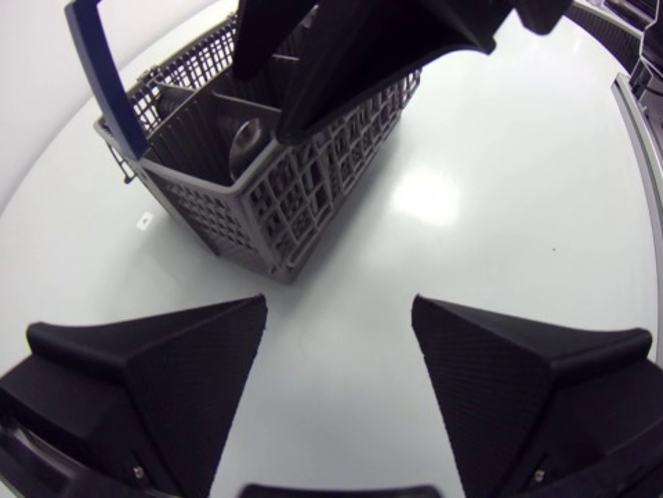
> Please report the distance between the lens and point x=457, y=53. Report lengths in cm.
Point x=457, y=53 sits about 35.3 centimeters away.
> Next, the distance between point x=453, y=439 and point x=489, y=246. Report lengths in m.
Just about 0.181 meters.
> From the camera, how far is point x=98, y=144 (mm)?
Estimated at 330 millimeters.
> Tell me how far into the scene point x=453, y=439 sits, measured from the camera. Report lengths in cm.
I'd estimate 7.6 centimeters.
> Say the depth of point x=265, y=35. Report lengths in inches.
It's about 5.1 inches away.
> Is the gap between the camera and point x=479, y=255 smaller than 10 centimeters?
no
